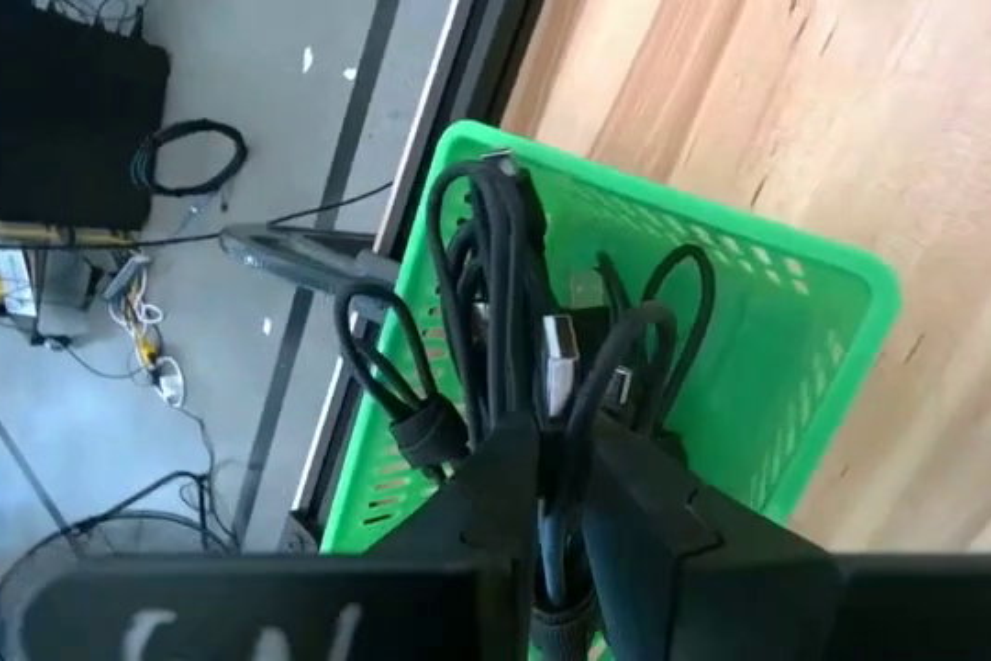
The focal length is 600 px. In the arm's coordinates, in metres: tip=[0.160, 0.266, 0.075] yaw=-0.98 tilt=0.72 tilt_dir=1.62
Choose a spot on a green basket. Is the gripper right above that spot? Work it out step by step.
Green basket: at (747, 377)
Going straight down, the gripper lands at: (707, 400)
Gap right in the image ~ 0.011 m
Gap up in the image ~ 0.007 m
Image right, in the arm's axes = (cos(yaw), sin(yaw)) = (cos(-0.98), sin(-0.98)) = (0.557, -0.830)
Image up, in the arm's axes = (-sin(yaw), cos(yaw)) = (0.830, 0.557)
Move = gap right * image right + gap up * image up = 0.011 * (0.557, -0.830) + 0.007 * (0.830, 0.557) = (0.012, -0.005) m
Target = tip + move = (0.160, 0.266) + (0.012, -0.005) = (0.172, 0.261) m
Distance to move = sqrt(0.012**2 + (-0.005)**2) = 0.013 m
Lined up (within 0.02 m)? 0.013 < 0.02, so yes
